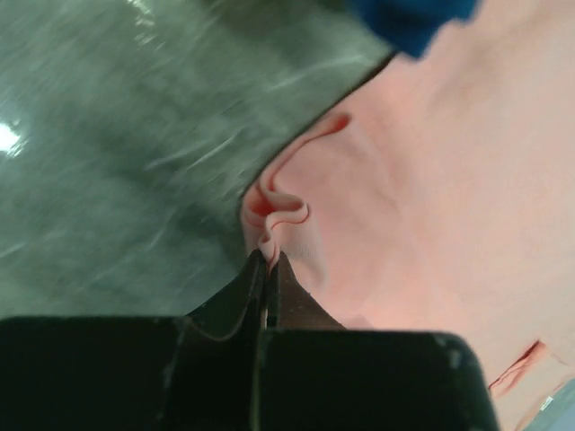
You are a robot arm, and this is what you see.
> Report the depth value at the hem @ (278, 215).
approx. 6.0 in
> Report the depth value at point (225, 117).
approx. 5.3 in
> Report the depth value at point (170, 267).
approx. 5.9 in
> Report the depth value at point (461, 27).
approx. 6.6 in
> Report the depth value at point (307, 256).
approx. 6.7 in
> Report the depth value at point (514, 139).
approx. 8.8 in
